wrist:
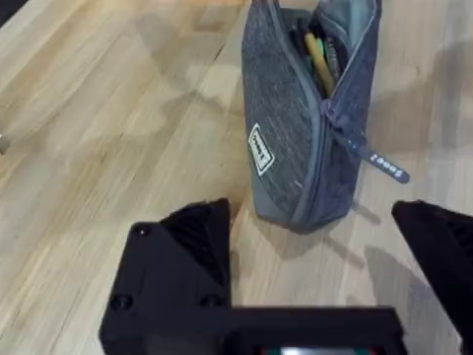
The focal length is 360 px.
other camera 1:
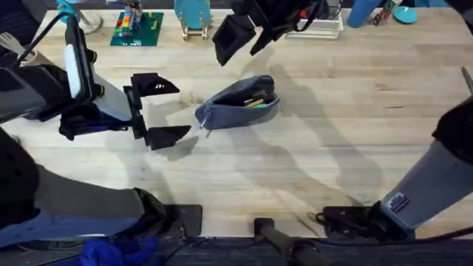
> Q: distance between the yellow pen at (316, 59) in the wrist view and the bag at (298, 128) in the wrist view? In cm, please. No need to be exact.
12 centimetres.
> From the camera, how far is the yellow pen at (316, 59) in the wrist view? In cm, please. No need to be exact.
33 centimetres.
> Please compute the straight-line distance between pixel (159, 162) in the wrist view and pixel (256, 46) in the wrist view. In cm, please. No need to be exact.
14 centimetres.
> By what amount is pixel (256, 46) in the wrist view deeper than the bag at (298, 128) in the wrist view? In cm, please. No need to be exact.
6 centimetres.
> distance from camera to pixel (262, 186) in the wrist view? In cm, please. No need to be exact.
28 centimetres.
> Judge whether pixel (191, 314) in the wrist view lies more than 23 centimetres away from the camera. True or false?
False.
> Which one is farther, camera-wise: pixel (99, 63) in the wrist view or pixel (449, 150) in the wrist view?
Pixel (99, 63) in the wrist view.
